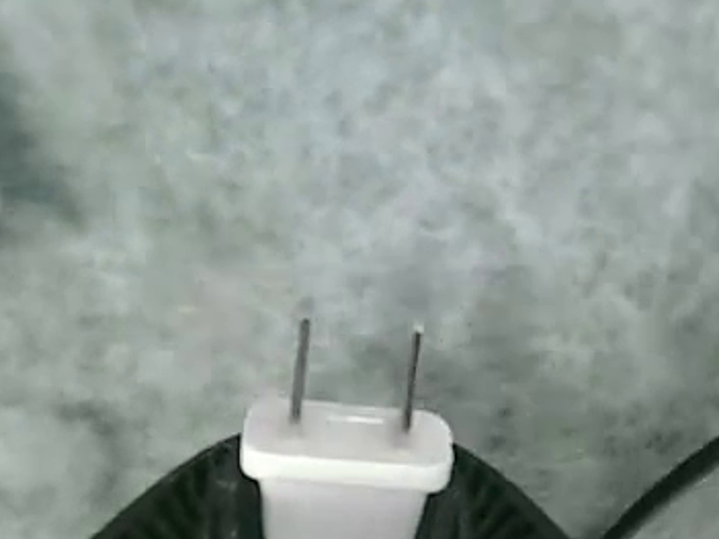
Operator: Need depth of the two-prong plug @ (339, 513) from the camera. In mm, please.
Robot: The depth is 114 mm.
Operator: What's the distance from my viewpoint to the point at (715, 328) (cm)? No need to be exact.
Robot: Depth: 14 cm.
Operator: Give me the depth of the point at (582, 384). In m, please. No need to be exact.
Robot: Roughly 0.14 m.
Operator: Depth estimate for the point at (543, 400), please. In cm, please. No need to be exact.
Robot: About 14 cm from the camera.
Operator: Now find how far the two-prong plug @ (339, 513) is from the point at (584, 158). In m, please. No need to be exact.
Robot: Roughly 0.06 m.
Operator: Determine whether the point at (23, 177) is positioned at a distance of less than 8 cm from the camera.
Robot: no
